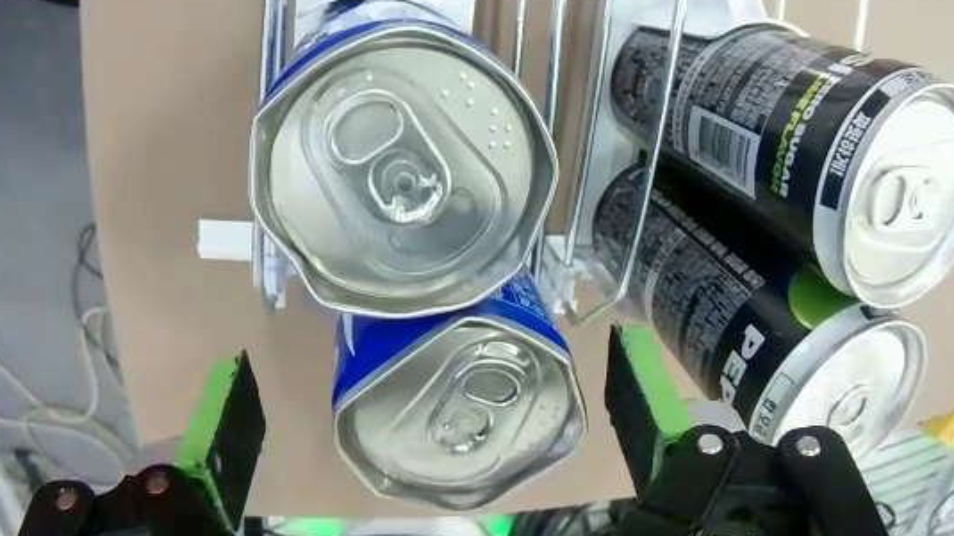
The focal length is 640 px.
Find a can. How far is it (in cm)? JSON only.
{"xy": [460, 403], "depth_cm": 12.1}
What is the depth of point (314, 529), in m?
0.475
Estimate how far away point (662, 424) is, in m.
0.103
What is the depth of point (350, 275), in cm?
10.8
